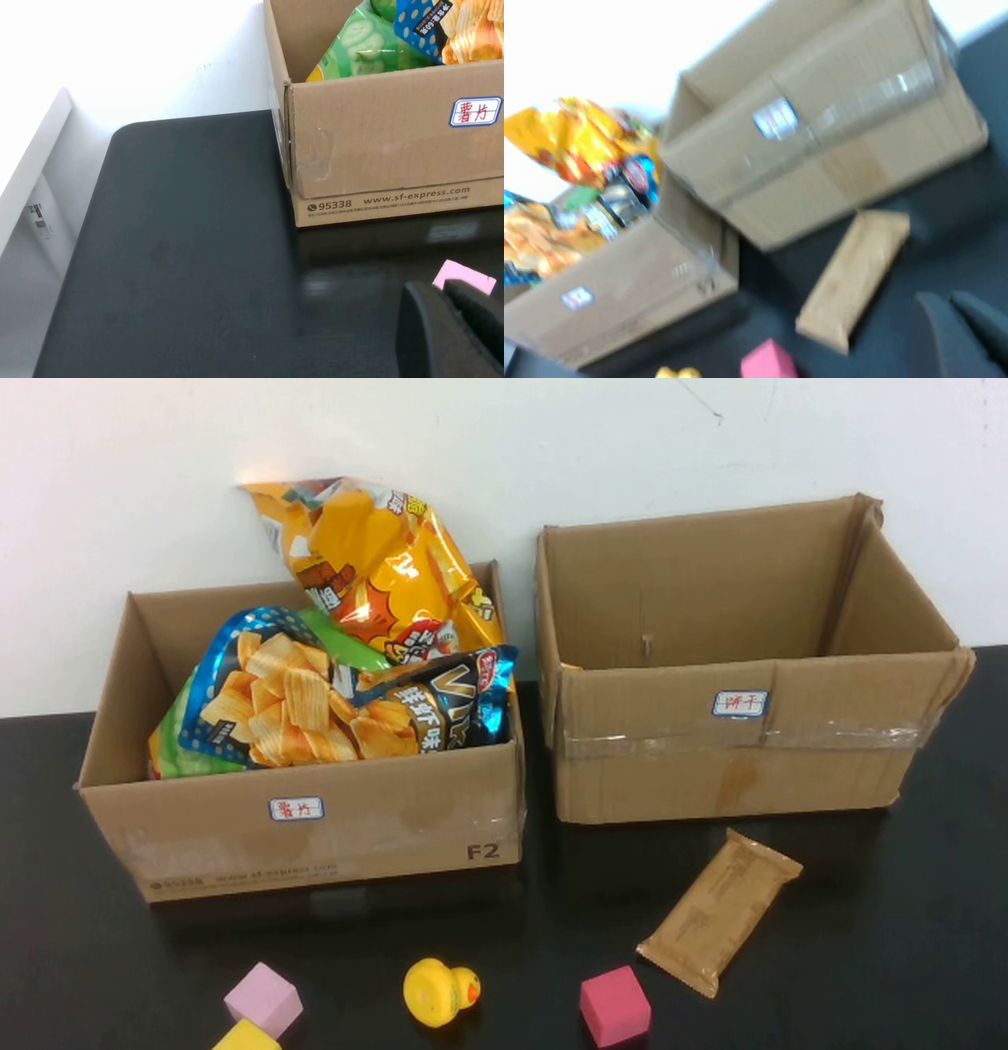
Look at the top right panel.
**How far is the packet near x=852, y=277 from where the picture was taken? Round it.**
The depth is 43 cm.

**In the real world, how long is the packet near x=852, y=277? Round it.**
It comes to about 14 cm.

